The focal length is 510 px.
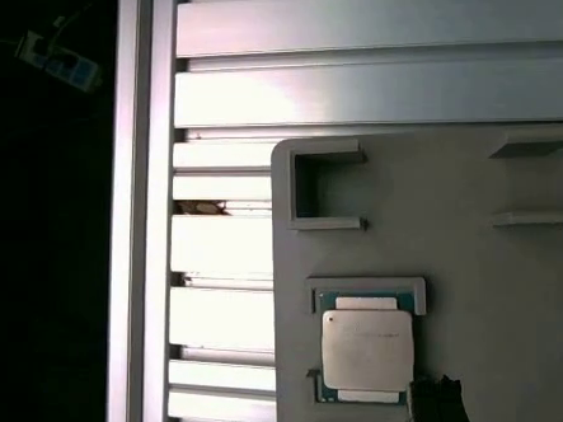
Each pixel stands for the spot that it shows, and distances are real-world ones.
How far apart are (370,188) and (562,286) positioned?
96 millimetres

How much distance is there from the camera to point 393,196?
24.1 cm

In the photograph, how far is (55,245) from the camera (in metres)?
1.222

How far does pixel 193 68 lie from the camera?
27.9cm

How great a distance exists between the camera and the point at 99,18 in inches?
48.17

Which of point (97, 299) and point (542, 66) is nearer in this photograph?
point (542, 66)

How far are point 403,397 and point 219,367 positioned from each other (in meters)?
0.095

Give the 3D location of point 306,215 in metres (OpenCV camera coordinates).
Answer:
(0.012, 0.002, 0.234)

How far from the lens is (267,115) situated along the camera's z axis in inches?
10.48

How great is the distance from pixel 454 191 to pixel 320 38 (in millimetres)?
104

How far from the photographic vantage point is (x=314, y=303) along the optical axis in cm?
24.1

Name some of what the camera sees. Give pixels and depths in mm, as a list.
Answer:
- cpu (366, 348): 228 mm
- fixture (496, 275): 228 mm

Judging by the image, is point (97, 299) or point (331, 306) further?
point (97, 299)

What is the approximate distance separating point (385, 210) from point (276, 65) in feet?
0.318

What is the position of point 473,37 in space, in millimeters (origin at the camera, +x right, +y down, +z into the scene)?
(93, -84, 241)

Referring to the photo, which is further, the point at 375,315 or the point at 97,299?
the point at 97,299

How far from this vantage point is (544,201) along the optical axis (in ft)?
0.733

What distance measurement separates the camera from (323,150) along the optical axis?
0.220 meters
